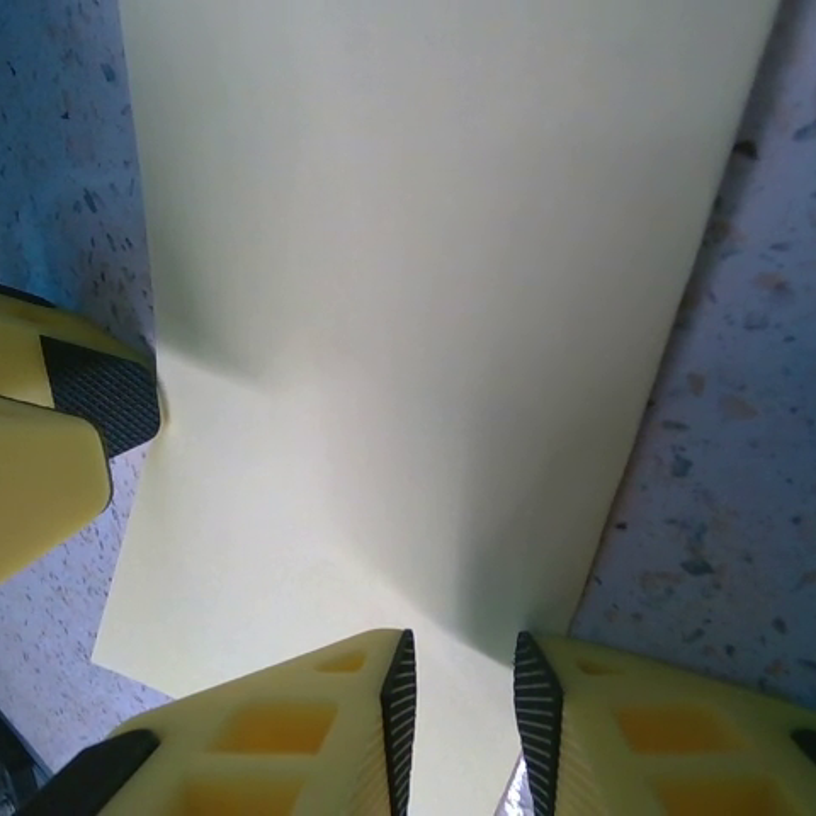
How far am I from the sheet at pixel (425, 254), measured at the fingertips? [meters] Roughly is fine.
0.06 meters
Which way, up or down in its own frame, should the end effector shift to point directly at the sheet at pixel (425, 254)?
up
